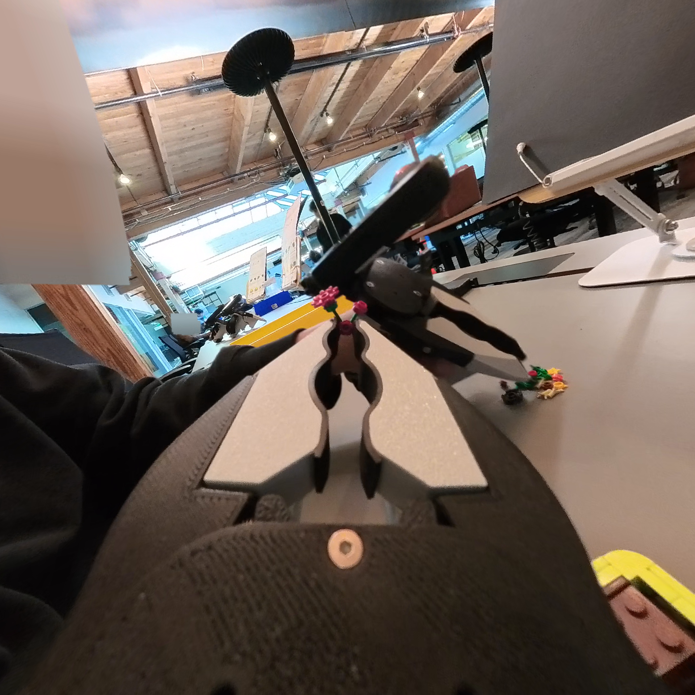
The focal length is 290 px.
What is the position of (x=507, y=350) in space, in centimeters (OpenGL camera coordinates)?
(13.3, -0.3, -24.3)

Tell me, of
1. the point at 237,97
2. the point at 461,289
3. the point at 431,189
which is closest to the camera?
the point at 431,189

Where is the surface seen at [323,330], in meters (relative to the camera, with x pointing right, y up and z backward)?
(-0.010, 0.007, -0.120)

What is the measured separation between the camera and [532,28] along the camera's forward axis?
1.213 ft

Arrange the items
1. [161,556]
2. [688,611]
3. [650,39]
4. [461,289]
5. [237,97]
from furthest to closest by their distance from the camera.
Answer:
[237,97], [461,289], [650,39], [688,611], [161,556]

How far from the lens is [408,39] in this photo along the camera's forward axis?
13.044 feet

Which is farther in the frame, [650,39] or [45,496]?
[650,39]

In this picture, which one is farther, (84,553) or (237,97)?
(237,97)

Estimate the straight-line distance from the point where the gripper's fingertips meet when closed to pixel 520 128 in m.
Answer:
0.444

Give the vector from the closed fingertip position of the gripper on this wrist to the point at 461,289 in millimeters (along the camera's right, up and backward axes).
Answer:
(227, 100, -428)

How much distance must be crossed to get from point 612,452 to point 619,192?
353mm

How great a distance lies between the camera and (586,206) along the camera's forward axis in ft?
6.002

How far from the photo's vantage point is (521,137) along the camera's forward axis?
39.6 centimetres

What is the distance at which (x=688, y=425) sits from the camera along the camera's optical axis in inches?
6.52

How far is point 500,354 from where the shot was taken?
22.3 centimetres

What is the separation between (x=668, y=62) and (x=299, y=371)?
16.34 inches

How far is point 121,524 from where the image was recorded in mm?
57

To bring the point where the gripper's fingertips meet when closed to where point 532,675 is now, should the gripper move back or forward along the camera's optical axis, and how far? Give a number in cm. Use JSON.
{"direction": "back", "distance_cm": 11.5}

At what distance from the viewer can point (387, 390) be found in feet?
0.295

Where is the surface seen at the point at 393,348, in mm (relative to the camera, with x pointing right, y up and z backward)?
(17, 0, -109)

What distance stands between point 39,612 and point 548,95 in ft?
2.204

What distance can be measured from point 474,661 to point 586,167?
0.420 meters

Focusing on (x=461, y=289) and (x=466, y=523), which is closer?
(x=466, y=523)

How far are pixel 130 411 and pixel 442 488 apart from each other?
35.3cm

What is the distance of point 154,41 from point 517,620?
2.811 m

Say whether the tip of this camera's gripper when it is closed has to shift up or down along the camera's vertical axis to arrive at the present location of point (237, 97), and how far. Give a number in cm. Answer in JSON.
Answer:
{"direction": "up", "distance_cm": 343.8}

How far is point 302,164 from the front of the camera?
1.651 m
